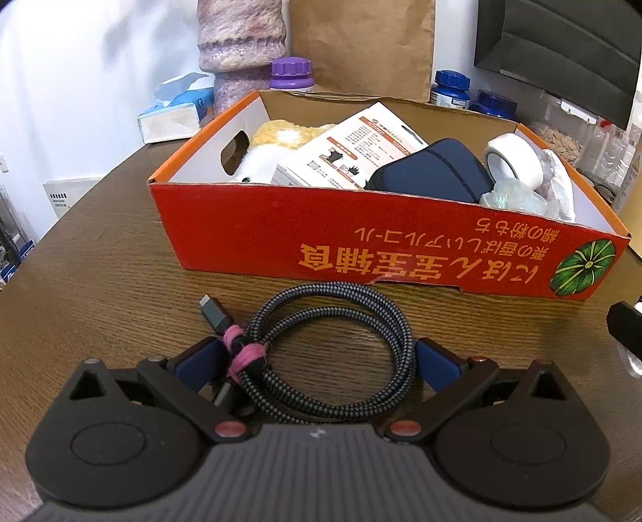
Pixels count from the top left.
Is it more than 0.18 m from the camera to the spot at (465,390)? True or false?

false

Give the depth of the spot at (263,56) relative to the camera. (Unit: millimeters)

331 mm

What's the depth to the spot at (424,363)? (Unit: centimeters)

13.0 cm

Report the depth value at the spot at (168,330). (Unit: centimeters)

16.5 cm

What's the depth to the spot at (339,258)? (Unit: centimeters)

17.2 cm

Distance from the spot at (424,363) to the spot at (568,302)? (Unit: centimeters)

15.9 cm

